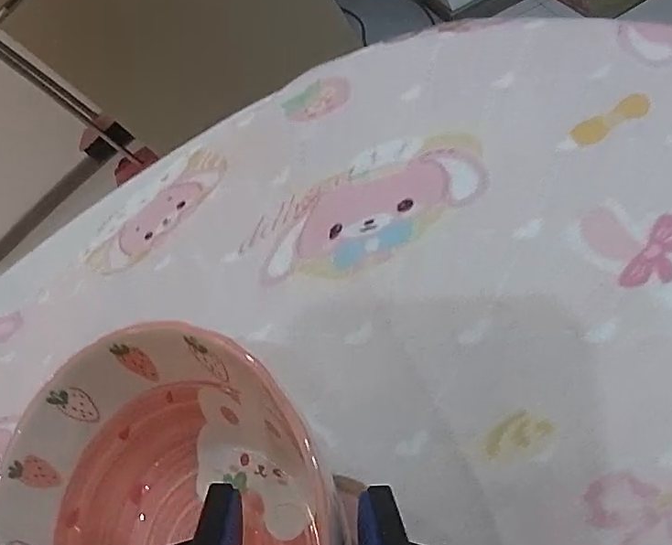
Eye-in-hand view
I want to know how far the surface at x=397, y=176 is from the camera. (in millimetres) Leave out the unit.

210

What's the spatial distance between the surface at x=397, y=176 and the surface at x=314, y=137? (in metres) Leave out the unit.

0.05

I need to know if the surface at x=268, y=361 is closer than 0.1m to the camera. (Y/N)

N

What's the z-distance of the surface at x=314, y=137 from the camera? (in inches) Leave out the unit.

9

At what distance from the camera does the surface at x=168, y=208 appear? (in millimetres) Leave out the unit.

263

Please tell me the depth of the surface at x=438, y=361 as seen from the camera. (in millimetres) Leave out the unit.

169

